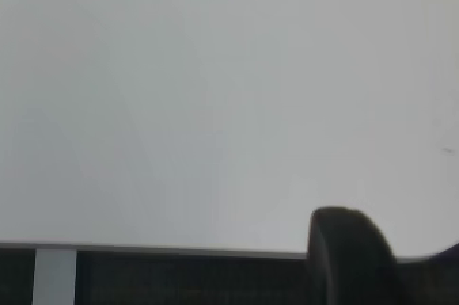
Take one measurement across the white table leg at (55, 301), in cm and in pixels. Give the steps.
Real size ≈ 6.3 cm
Endpoints: (33, 300), (73, 302)
Size in pixels = √((73 − 33)² + (302 − 300)²) = 40 px
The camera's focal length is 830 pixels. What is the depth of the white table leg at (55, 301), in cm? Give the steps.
Depth = focal length × real size / size in pixels = 830 × 6.3 / 40 = 130.7 cm
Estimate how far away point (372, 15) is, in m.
0.522
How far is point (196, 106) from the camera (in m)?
0.501
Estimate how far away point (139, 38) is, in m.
0.519
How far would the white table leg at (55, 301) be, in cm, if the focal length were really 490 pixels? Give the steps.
Depth = focal length × real size / size in pixels = 490 × 6.3 / 40 = 77.2 cm
